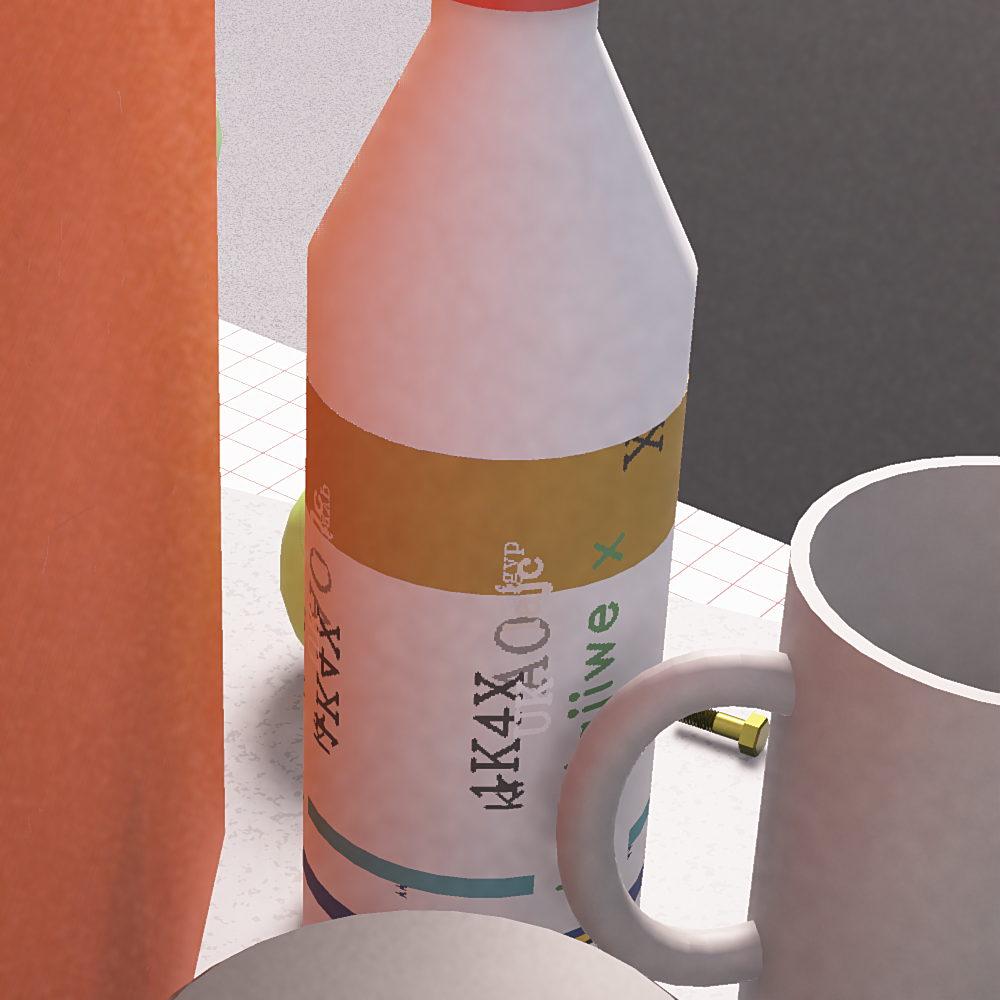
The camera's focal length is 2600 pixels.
What's the distance to the bolt @ x=734, y=728 from the camera position? Report lengths in cm.
The distance between the lens and the bolt @ x=734, y=728 is 54.5 cm.
Say the depth of the mug @ x=840, y=761. Report lengths in cm.
From the lens, the mug @ x=840, y=761 is about 41.3 cm away.
I want to know how far the spot at pixel x=154, y=365 is from the camera. Report lengths in cm.
The camera sees the spot at pixel x=154, y=365 at a depth of 38.6 cm.
How far apart, point to point, are the bolt @ x=734, y=728 and the mug @ x=840, y=761? Report lengths in cm.
The real-world distance between the bolt @ x=734, y=728 and the mug @ x=840, y=761 is approximately 13.3 cm.
What depth would a depth sensor at the camera report for the spot at pixel x=592, y=679? Report lengths in cm.
Measured from the camera, the spot at pixel x=592, y=679 is 43.6 cm away.
